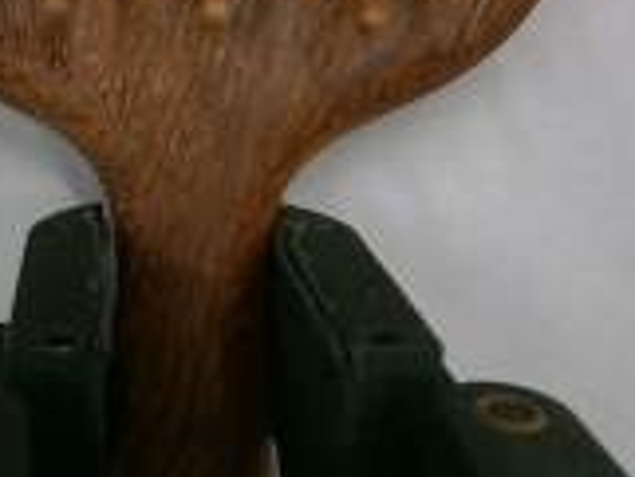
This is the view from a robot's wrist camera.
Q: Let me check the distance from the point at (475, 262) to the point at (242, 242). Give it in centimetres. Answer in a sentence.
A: The direct distance between the point at (475, 262) and the point at (242, 242) works out to 4.1 centimetres.
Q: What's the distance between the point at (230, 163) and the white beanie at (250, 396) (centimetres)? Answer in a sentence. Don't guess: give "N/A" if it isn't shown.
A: N/A
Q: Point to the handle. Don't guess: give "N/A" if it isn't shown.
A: (195, 344)
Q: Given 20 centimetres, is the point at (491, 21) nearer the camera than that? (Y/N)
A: Y.
